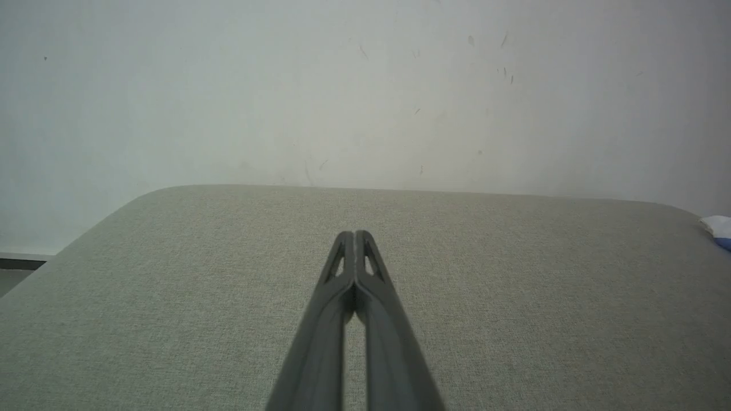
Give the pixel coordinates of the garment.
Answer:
(719, 228)

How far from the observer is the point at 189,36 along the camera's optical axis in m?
0.51

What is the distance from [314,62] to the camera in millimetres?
531

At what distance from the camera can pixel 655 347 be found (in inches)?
8.91

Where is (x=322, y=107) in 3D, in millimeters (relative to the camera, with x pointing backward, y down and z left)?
(-573, -190, 79)

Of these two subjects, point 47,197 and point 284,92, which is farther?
point 47,197

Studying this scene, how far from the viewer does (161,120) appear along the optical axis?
0.58 metres

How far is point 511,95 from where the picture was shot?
1.836 ft

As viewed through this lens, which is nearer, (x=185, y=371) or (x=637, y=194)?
(x=185, y=371)

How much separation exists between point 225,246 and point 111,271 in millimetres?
119

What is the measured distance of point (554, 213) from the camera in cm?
42.8

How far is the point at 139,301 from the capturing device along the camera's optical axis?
25.9cm

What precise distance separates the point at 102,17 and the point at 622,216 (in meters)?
0.97

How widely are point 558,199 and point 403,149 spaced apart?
1.011 feet

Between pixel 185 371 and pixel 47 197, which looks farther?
pixel 47 197

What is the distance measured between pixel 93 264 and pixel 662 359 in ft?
1.87

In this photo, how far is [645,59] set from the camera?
1.707ft

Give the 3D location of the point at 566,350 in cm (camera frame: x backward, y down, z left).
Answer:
(-22.5, 12.5, -17.0)
